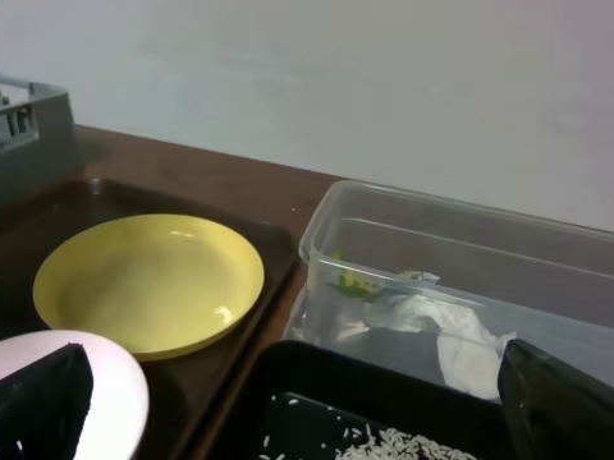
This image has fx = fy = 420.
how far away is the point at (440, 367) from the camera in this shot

About 29.8 centimeters

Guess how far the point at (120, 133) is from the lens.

About 67.5 centimeters

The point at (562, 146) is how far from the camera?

About 53.3 centimeters

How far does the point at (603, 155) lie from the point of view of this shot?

About 52.7 centimeters

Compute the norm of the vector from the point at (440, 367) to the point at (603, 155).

About 40.2 centimeters

